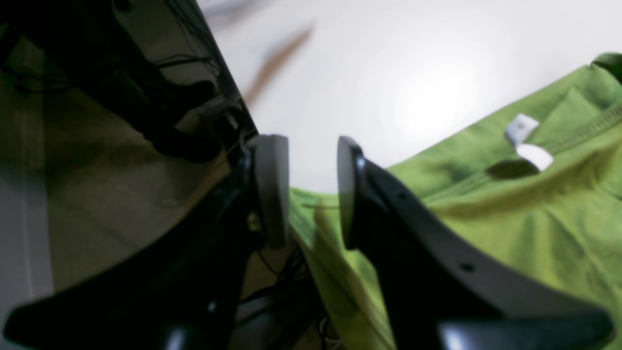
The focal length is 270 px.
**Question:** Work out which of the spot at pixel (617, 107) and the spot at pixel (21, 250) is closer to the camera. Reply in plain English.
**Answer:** The spot at pixel (617, 107).

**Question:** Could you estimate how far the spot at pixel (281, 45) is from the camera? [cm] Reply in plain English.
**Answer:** Roughly 22.5 centimeters.

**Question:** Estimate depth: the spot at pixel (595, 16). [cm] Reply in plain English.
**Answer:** Estimated at 17.9 centimeters.

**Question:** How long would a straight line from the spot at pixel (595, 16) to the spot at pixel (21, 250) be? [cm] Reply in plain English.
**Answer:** Roughly 167.3 centimeters.

